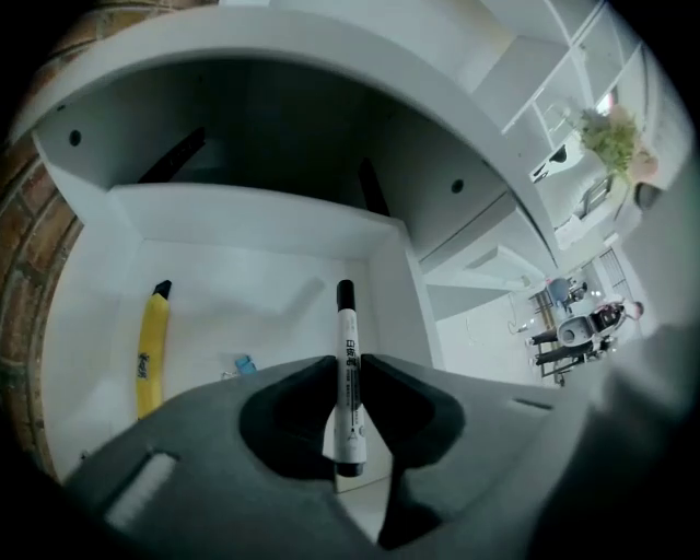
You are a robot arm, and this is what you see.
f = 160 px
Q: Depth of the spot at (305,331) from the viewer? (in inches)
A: 6.5 in
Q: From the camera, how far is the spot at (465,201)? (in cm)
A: 13.0 cm
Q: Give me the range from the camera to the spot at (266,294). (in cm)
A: 16.6 cm
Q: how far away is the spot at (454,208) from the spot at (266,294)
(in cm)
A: 21.4 cm
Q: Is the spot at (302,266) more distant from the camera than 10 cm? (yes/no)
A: yes
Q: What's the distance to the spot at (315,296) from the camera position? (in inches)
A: 7.3 in
